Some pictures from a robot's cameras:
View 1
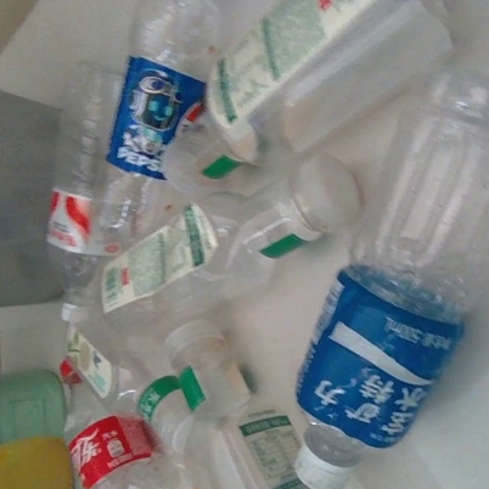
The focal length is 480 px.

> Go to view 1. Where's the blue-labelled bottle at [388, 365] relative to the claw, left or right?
Right!
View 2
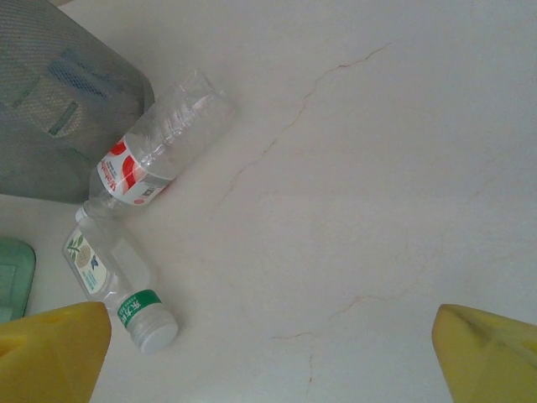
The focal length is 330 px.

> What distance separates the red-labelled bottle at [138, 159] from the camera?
33.7 centimetres.
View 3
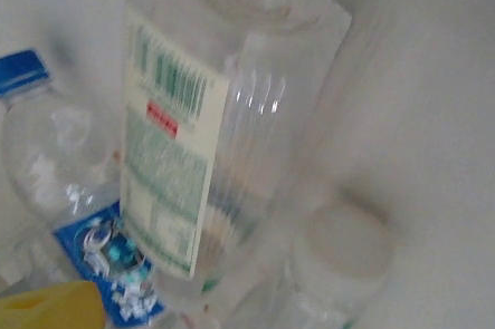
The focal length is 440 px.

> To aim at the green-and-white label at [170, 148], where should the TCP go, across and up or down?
Go 4.5 centimetres to the left and 1.2 centimetres up.
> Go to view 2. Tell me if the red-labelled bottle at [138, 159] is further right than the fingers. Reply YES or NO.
NO
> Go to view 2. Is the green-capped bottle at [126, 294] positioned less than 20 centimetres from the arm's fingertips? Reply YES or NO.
NO
